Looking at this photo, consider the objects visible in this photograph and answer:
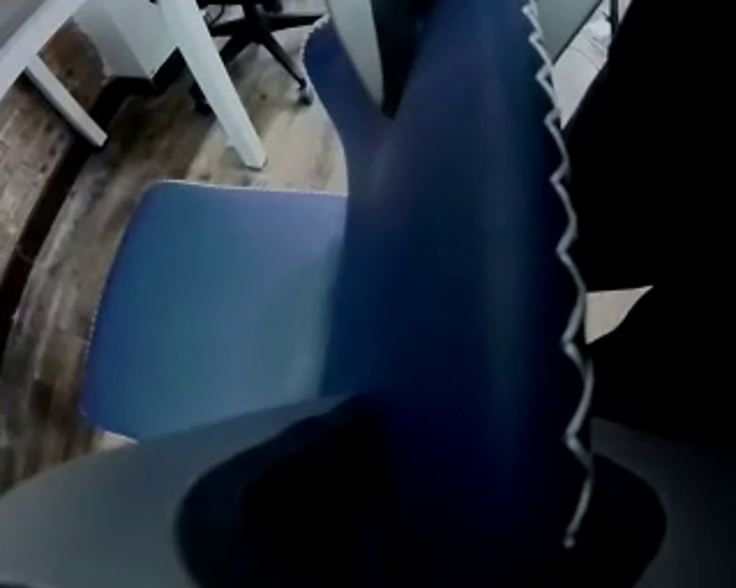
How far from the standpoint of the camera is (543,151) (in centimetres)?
5.5

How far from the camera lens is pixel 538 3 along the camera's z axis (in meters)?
0.07

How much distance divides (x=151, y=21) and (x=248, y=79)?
1.378ft

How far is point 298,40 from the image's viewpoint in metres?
1.13

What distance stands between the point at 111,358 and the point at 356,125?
53.3 cm

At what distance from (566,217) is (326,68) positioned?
0.430 ft

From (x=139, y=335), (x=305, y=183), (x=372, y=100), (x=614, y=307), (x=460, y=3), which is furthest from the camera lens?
(x=305, y=183)

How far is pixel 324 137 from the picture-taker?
99.8cm

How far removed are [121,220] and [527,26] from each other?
1254mm

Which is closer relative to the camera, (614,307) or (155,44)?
(614,307)

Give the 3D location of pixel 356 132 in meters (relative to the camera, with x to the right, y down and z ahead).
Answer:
(-0.006, -0.070, 0.141)

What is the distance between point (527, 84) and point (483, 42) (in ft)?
0.06

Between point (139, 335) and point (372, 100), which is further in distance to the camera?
point (139, 335)

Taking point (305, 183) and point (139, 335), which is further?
point (305, 183)

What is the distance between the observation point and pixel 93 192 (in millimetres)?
1026

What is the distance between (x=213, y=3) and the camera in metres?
0.69

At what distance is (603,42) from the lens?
3.319 ft

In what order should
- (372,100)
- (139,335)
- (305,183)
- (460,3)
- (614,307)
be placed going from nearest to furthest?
(460,3) → (372,100) → (139,335) → (614,307) → (305,183)

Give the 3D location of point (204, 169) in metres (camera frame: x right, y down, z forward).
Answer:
(-0.523, -0.372, 1.006)

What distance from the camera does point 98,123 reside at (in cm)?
105.2

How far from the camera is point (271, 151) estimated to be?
1003 mm

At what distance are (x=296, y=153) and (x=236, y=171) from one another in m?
0.19

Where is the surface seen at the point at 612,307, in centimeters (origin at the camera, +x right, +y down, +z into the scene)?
(64.2, 5.9, 79.8)
